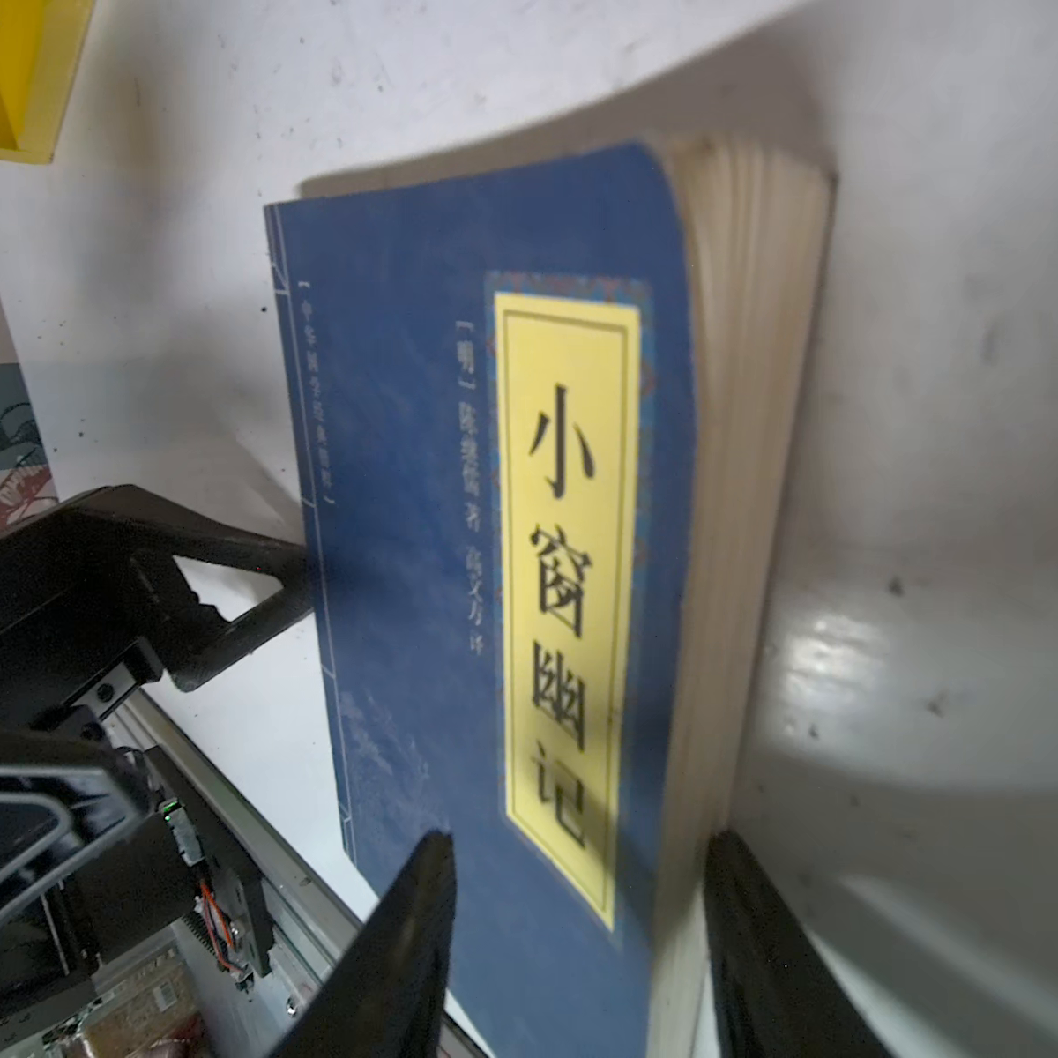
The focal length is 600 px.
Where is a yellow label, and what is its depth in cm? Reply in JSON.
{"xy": [567, 343], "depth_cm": 7.6}
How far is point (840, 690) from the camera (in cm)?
8.0
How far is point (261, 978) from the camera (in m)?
0.368
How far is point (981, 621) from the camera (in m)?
0.066
